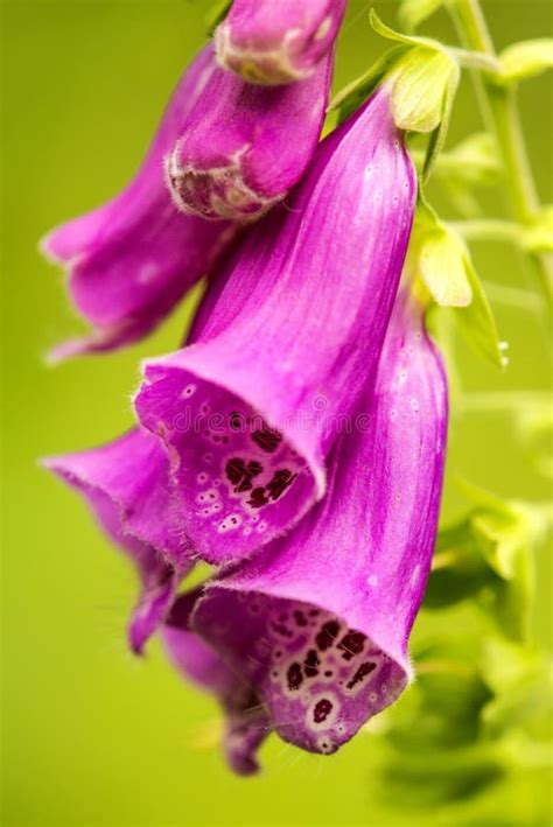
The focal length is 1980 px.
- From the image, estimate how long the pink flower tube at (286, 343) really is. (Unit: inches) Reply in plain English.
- The longest side of the pink flower tube at (286, 343) is approximately 1.8 in.
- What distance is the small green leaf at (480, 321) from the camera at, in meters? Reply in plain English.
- The camera sees the small green leaf at (480, 321) at a depth of 0.196 m.
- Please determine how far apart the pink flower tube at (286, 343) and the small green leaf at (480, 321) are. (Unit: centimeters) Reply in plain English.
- The small green leaf at (480, 321) lies at a distance from the pink flower tube at (286, 343) of about 2.3 cm.
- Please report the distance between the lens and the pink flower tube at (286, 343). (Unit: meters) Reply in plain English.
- The z-distance from the camera to the pink flower tube at (286, 343) is 0.183 m.
